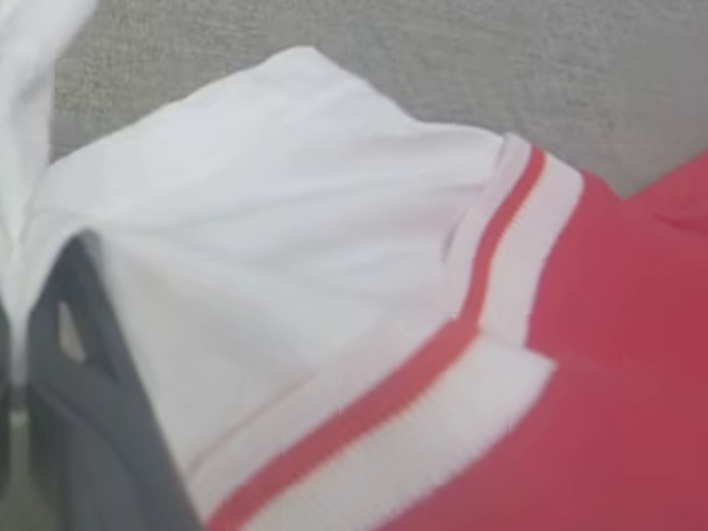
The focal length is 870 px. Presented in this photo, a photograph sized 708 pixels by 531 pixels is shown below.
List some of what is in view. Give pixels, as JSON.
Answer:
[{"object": "white sleeve", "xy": [270, 233]}]

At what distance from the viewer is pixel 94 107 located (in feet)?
0.532

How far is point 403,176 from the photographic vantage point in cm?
17.9

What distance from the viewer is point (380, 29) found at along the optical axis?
8.33 inches

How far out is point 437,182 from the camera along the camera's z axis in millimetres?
185

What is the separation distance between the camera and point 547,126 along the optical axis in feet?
0.728

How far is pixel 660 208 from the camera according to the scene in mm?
222

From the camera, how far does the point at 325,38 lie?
202 mm

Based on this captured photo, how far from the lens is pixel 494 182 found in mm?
194
